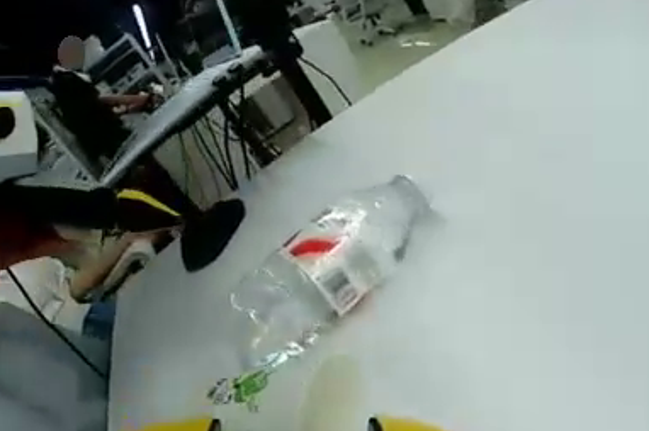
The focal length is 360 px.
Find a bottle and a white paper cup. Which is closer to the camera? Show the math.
Bottle: pixel (347, 251), depth ≈ 20.8 cm
White paper cup: pixel (291, 421), depth ≈ 12.9 cm
Compare the depths: 12.9 < 20.8
Closer to the camera: white paper cup
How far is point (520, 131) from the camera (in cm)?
25.6
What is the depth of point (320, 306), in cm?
21.6
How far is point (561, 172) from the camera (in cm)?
20.2
